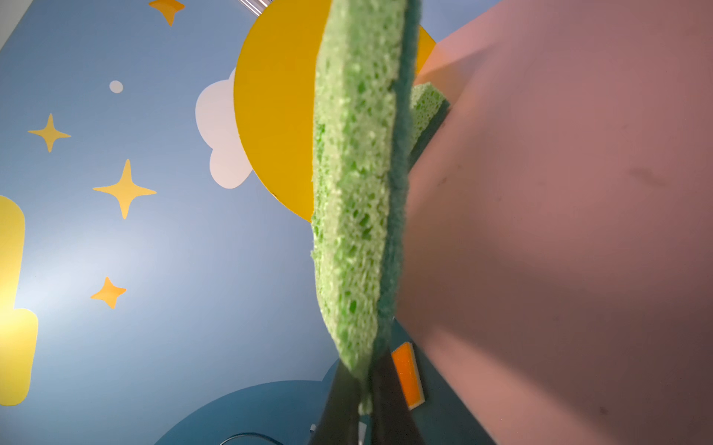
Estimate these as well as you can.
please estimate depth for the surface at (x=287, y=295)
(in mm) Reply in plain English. Looks like 666 millimeters.
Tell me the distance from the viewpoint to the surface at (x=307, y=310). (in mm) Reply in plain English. It's 690 millimeters away.
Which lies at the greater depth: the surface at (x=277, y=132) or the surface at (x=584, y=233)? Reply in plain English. That's the surface at (x=277, y=132).
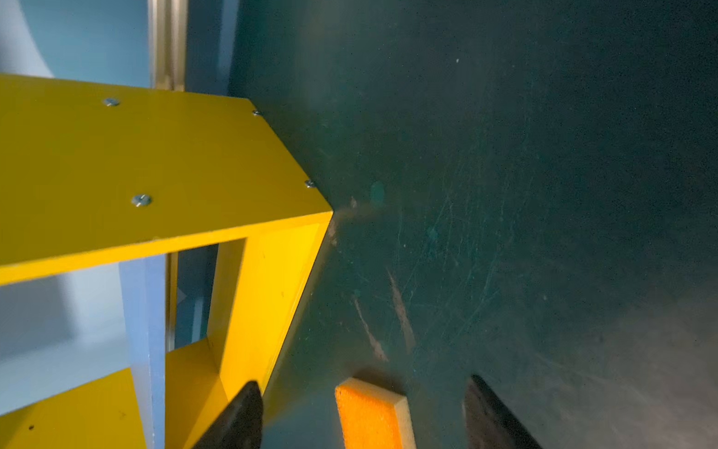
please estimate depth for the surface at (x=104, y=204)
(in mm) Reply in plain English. Looks like 191 millimeters.
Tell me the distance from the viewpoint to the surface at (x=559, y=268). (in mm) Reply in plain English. It's 151 millimeters away.
